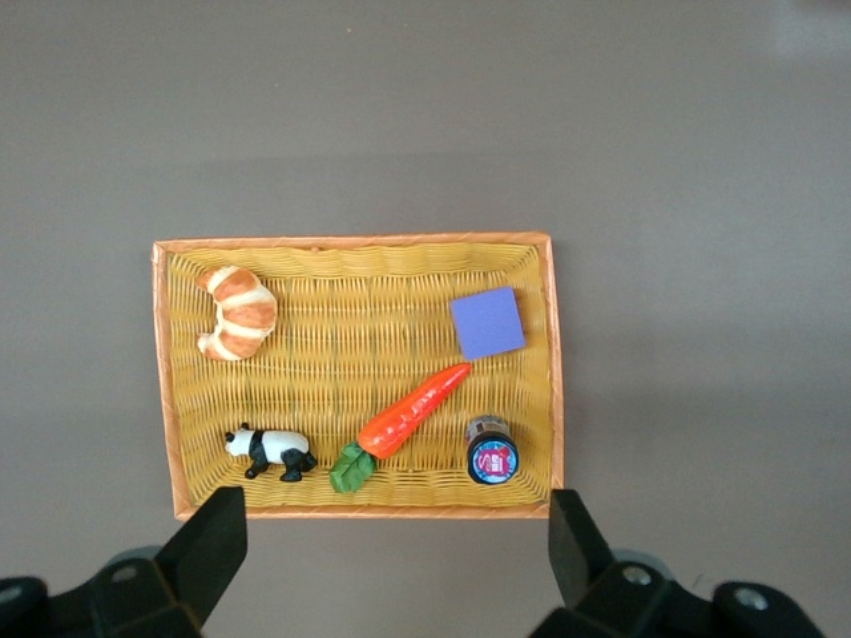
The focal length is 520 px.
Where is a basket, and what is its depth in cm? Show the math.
Pixel: (364, 328)
Edges: (160, 382), (560, 374)
Size in the image = √((560 - 160)² + (382 - 374)²) = 400 px
Actual size ≈ 39.8 cm
Distance from the camera = focal length · actual size / size in the image = 520 · 39.8 / 400 = 51.7 cm
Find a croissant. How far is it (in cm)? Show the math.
Pixel: (246, 306)
Edges: (236, 267), (238, 359)
Size in the image = √((238 - 236)² + (359 - 267)²) = 92 px
Actual size ≈ 9.5 cm
Distance from the camera = focal length · actual size / size in the image = 520 · 9.5 / 92 = 53.7 cm
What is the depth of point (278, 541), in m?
0.586
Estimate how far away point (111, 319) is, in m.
0.577
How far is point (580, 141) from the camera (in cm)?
55.5
